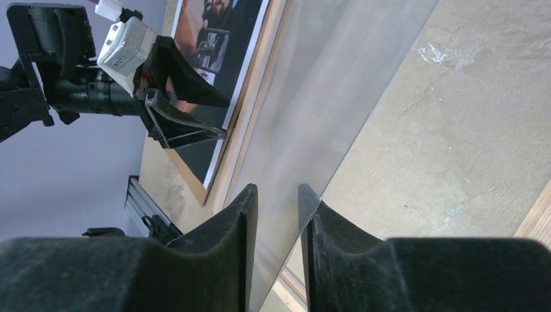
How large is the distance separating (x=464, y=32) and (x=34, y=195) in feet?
2.683

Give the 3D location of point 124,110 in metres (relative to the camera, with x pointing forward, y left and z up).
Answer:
(0.330, 0.184, 0.060)

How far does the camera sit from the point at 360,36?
0.275m

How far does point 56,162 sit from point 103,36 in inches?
11.80

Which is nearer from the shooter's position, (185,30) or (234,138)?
(234,138)

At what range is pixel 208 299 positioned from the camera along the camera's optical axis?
0.058m

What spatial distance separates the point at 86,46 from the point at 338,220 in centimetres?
35.4

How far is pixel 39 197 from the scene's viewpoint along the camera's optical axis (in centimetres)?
62.6

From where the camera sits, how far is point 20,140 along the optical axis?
570mm

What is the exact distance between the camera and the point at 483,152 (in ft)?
0.684

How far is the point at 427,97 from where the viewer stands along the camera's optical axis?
0.779 ft

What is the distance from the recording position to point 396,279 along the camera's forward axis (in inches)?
1.32

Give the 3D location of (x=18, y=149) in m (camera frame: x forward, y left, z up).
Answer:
(0.574, 0.540, 0.023)

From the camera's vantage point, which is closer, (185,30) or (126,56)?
(126,56)

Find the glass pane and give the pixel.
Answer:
[338, 84]

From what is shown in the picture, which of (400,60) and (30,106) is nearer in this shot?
(400,60)

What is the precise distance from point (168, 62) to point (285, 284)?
0.310m

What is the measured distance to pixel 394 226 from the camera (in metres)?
0.254
